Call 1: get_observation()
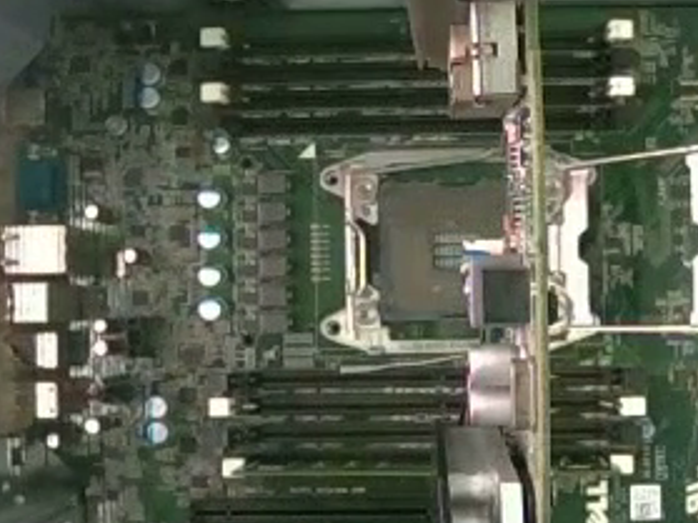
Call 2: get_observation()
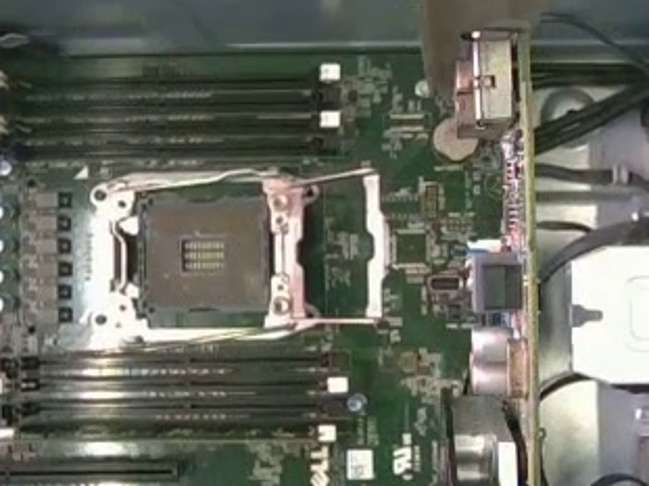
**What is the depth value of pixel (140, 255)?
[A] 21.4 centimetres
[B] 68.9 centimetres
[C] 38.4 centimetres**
[C] 38.4 centimetres

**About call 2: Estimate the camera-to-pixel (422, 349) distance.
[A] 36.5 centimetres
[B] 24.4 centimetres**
[A] 36.5 centimetres

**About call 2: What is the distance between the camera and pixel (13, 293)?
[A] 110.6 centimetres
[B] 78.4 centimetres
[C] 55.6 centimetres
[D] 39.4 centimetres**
[D] 39.4 centimetres

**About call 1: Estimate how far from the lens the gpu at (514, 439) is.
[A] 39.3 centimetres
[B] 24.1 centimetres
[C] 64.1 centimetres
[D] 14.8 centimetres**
[D] 14.8 centimetres

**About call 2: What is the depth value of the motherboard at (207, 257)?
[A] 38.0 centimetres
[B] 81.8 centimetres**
[A] 38.0 centimetres

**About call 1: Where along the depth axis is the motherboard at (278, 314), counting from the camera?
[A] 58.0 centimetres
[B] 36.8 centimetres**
[B] 36.8 centimetres

